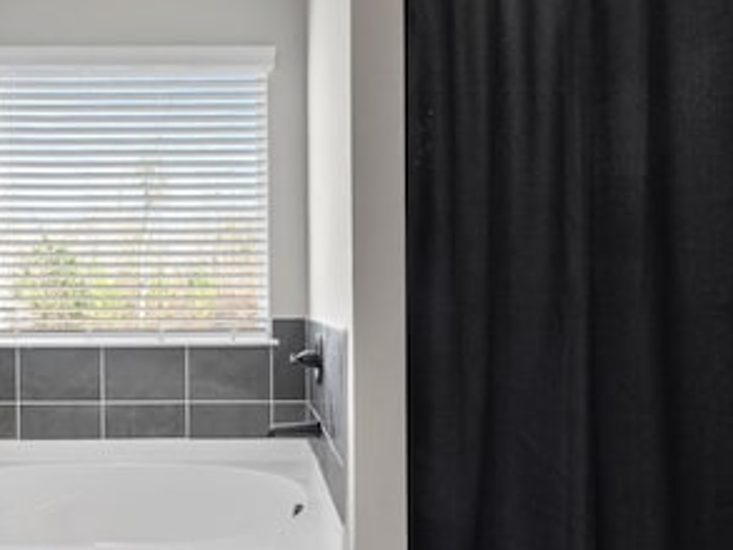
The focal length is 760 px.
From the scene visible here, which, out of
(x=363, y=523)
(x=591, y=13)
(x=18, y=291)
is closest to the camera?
(x=363, y=523)

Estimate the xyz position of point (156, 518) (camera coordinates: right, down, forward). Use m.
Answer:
(-0.77, 0.89, 2.68)

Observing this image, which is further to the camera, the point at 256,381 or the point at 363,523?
the point at 256,381

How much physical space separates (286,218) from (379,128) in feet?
4.35

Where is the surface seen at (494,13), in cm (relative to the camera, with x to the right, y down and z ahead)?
(30, -64, 196)

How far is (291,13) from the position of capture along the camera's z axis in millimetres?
3031

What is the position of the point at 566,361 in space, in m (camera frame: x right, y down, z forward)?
(0.48, 0.21, 1.96)

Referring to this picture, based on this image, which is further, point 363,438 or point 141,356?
point 141,356

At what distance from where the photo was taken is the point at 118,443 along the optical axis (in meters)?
2.83

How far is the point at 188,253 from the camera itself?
2963 mm

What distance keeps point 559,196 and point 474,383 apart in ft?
1.66

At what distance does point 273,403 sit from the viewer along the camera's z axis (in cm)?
296

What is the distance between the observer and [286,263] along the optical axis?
9.90 ft

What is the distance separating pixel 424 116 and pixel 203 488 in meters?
1.58

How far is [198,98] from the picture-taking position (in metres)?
2.98

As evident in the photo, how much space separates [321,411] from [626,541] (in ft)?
3.08

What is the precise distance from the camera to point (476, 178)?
75.9 inches

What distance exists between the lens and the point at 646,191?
2.02m

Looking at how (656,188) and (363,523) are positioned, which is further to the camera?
(656,188)

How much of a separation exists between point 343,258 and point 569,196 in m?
0.57

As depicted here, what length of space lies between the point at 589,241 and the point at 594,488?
61 cm

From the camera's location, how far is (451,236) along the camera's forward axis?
75.7 inches

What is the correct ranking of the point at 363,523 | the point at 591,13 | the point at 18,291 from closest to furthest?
the point at 363,523
the point at 591,13
the point at 18,291
